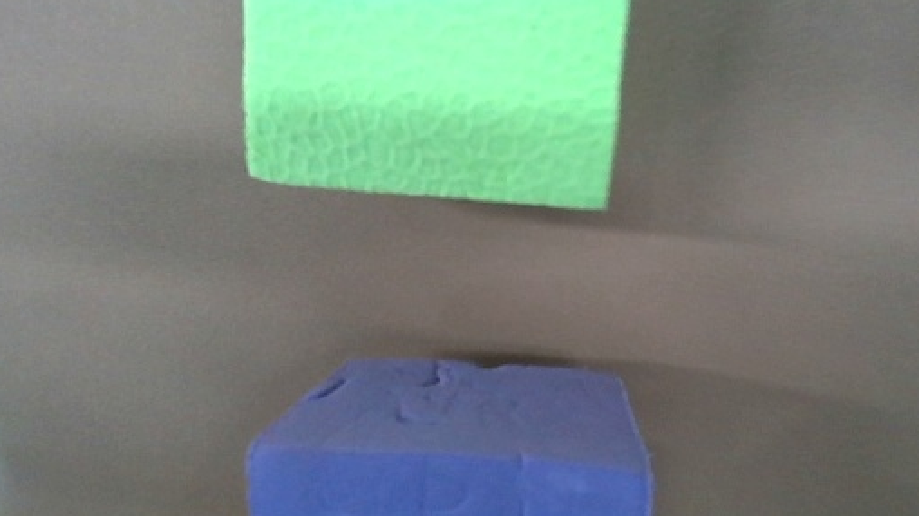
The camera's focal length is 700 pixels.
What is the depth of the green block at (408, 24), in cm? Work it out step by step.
Real size: about 5.8 cm
Endpoints: (245, 24), (626, 24)
Size in the image = 626 - 245 = 381 px
Depth = focal length * real size / size in the image = 700 * 5.8 / 381 = 10.7 cm
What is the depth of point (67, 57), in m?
0.170
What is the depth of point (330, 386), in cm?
12.9
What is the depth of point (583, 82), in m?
0.105
